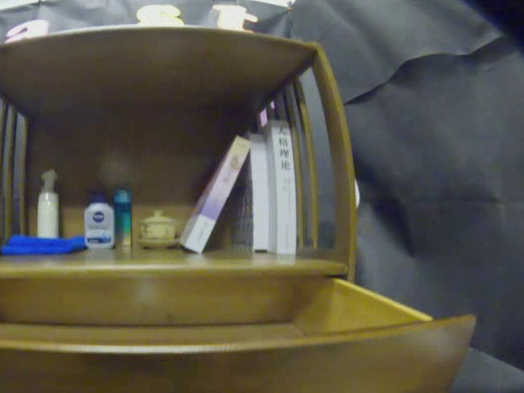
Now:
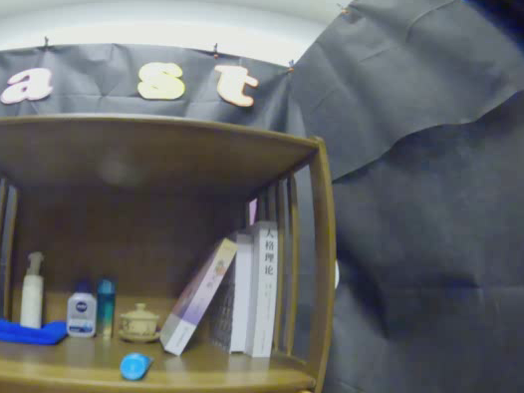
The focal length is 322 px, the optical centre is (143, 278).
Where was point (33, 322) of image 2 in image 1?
[50, 234]
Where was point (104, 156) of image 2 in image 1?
[108, 67]
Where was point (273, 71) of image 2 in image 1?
[272, 10]
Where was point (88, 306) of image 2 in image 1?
[104, 216]
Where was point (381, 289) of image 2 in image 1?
[401, 207]
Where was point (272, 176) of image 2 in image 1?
[277, 81]
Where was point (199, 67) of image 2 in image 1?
[197, 7]
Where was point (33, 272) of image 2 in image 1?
[47, 190]
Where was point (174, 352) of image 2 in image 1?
[195, 250]
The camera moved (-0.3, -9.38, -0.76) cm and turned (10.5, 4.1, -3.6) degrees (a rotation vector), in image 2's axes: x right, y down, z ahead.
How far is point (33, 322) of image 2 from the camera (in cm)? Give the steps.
In image 1: (50, 234)
Lens distortion: too large to triangulate
Depth ≈ 62.9 cm
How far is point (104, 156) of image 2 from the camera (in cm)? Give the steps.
In image 1: (108, 67)
Lens distortion: too large to triangulate
Depth ≈ 50.0 cm
